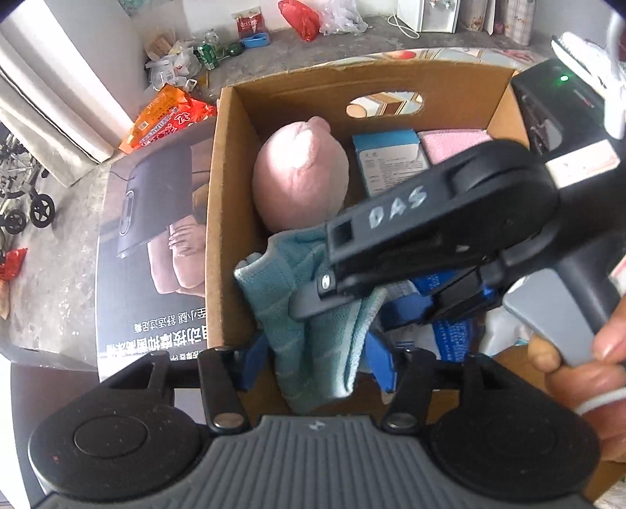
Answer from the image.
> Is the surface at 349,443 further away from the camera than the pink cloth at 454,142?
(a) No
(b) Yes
a
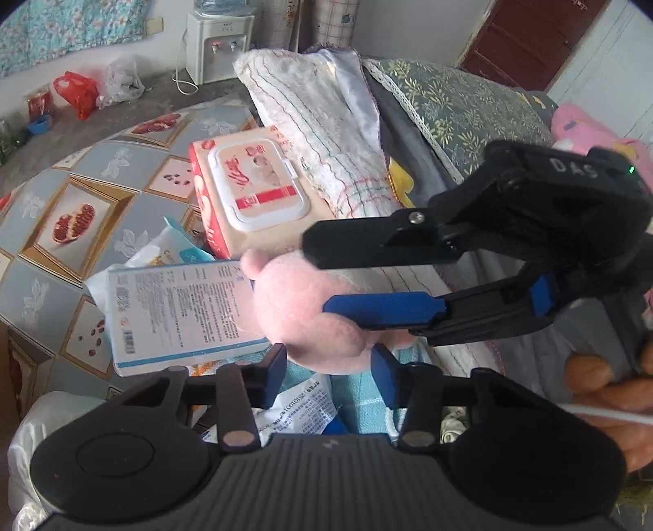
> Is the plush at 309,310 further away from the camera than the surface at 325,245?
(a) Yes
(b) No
a
